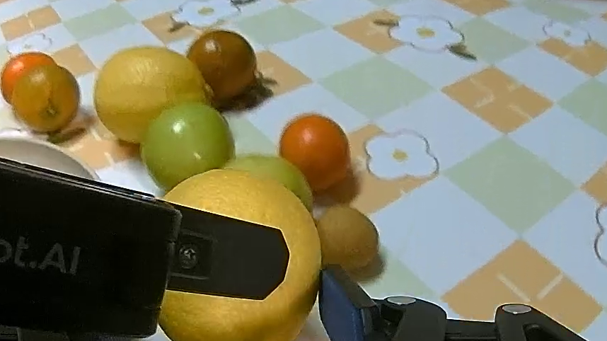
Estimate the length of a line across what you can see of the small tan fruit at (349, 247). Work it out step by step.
Real size ≈ 2.9 cm
Edge pixels: (343, 205), (354, 272)
Size in the image = √((354 − 343)² + (272 − 205)²) = 68 px
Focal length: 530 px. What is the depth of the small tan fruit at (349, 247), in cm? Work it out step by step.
Depth = focal length × real size ÷ size in the image = 530 × 2.9 ÷ 68 = 22.6 cm
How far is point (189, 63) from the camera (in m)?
0.29
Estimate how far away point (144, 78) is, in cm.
27.4
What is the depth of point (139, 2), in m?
0.47
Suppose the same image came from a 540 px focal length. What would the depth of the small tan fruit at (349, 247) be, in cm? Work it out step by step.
Depth = focal length × real size ÷ size in the image = 540 × 2.9 ÷ 68 = 23.0 cm
